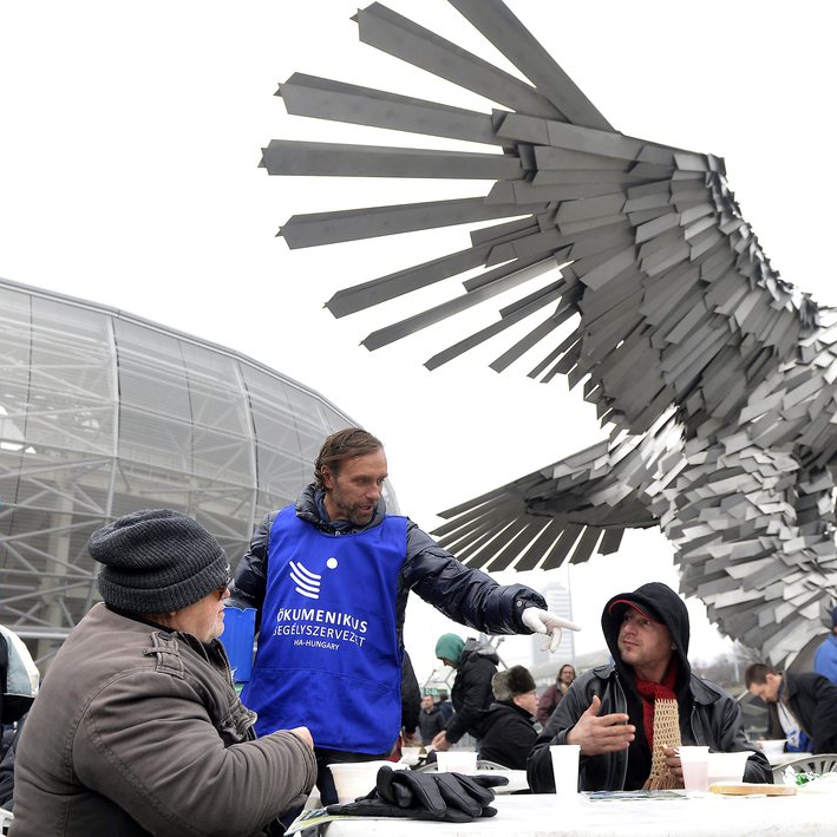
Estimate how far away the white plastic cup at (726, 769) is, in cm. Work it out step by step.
Edges: (707, 769), (745, 769)
Actual span ≈ 8.2 cm
Span in the image = 745 - 707 = 38 px
Focal length ≈ 930 px
Depth = focal length · actual span / span in the image = 930 · 8.2 / 38 = 200.7 cm
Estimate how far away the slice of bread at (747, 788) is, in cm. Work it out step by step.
Edges: (708, 789), (796, 789)
Actual span ≈ 17.1 cm
Span in the image = 796 - 708 = 88 px
Depth = focal length · actual span / span in the image = 930 · 17.1 / 88 = 180.7 cm
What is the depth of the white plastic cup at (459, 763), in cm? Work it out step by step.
Edges: (436, 762), (477, 763)
Actual span ≈ 8.9 cm
Span in the image = √((477 - 436)² + (763 - 762)²) = 41 px
Depth = focal length · actual span / span in the image = 930 · 8.9 / 41 = 201.9 cm
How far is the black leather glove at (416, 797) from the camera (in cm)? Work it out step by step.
Edges: (327, 806), (494, 815)
Actual span ≈ 27.0 cm
Span in the image = √((494 - 327)² + (815 - 806)²) = 167 px
Depth = focal length · actual span / span in the image = 930 · 27.0 / 167 = 150.4 cm
